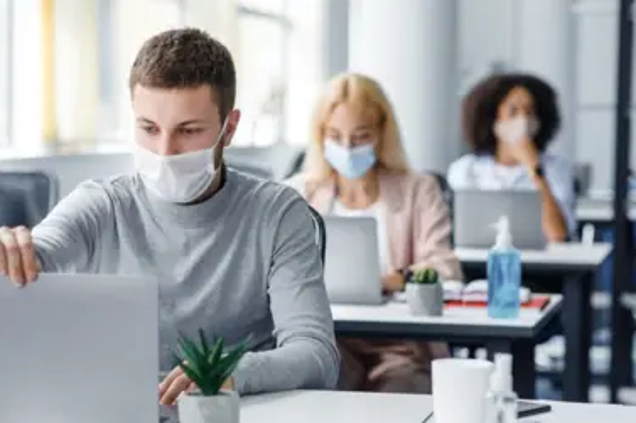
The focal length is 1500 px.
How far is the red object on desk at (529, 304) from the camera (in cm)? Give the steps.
Opposite edges: (446, 306), (549, 301)
Real size: about 24.6 cm
Size in pixels = sqrt((549 - 446)^2 + (306 - 301)^2) = 103 px
Distance from the camera = focal length * real size / size in pixels = 1500 * 24.6 / 103 = 358.3 cm
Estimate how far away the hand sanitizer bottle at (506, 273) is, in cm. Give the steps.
Opposite edges: (503, 215), (503, 318)
Real size: about 23.1 cm
Size in pixels = 318 - 215 = 103 px
Distance from the camera = focal length * real size / size in pixels = 1500 * 23.1 / 103 = 336.4 cm
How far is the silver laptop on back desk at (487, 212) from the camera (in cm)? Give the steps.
Opposite edges: (453, 218), (541, 220)
Real size: about 29.6 cm
Size in pixels = sqrt((541 - 453)^2 + (220 - 218)^2) = 88 px
Distance from the camera = focal length * real size / size in pixels = 1500 * 29.6 / 88 = 504.5 cm
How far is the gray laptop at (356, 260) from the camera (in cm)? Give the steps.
Opposite edges: (352, 216), (354, 304)
Real size: about 20.9 cm
Size in pixels = sqrt((354 - 352)^2 + (304 - 216)^2) = 88 px
Distance from the camera = focal length * real size / size in pixels = 1500 * 20.9 / 88 = 356.2 cm
